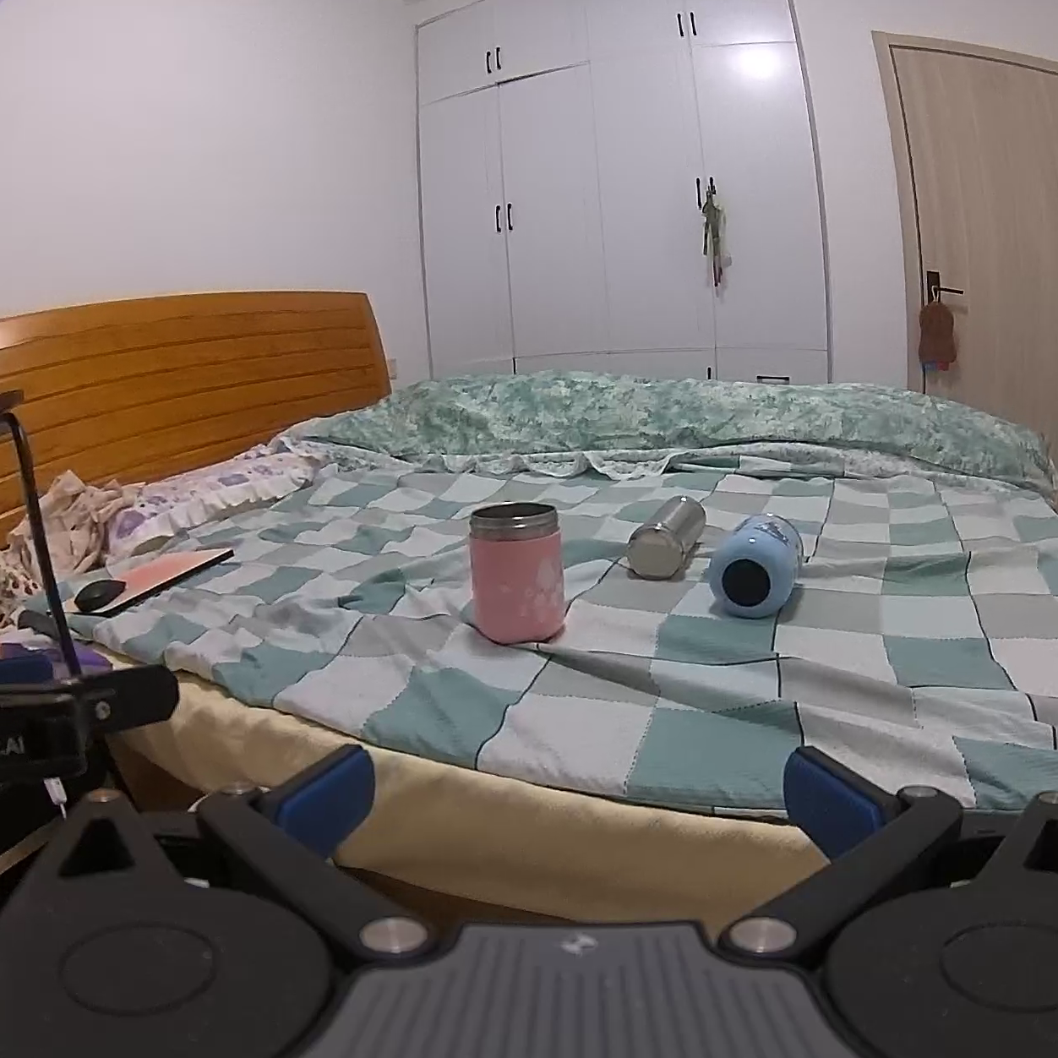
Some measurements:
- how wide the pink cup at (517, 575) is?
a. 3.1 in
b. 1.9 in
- a.
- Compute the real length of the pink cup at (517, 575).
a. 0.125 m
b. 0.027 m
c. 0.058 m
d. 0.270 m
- a.
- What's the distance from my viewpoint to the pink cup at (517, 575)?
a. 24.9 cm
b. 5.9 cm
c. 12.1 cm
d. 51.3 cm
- d.
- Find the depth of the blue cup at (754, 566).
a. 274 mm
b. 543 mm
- b.
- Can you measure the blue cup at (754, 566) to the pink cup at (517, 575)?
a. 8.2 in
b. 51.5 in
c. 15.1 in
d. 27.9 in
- a.
